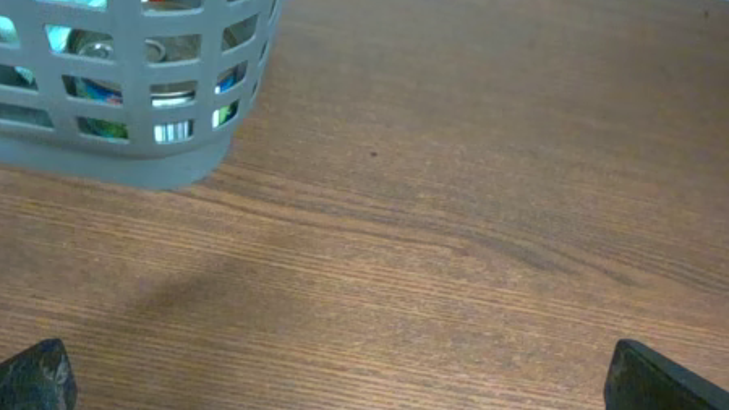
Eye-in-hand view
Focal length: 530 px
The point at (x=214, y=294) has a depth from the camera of 23cm.
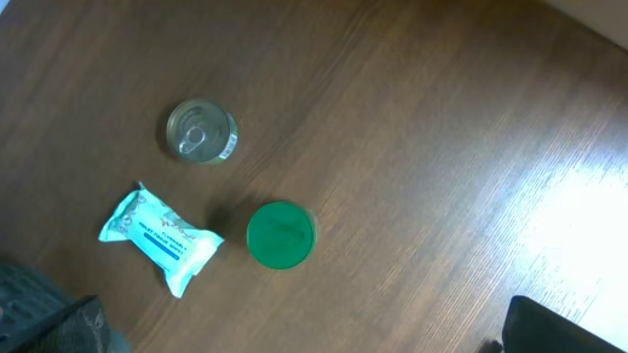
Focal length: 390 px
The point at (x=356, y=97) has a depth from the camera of 47cm.
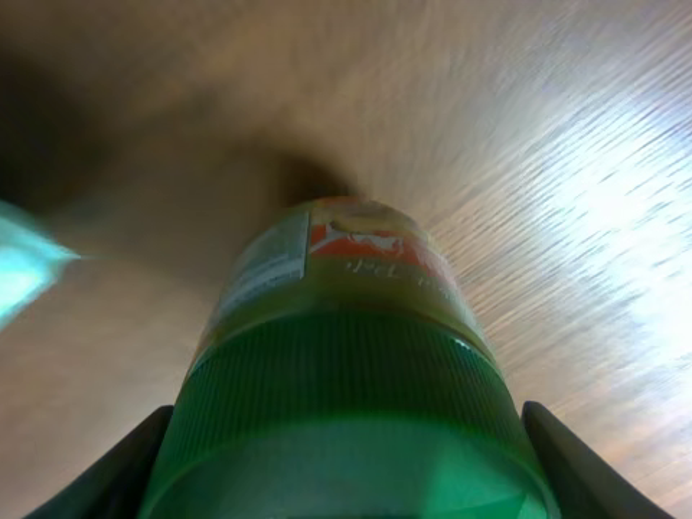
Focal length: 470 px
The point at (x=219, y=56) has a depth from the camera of 13cm.
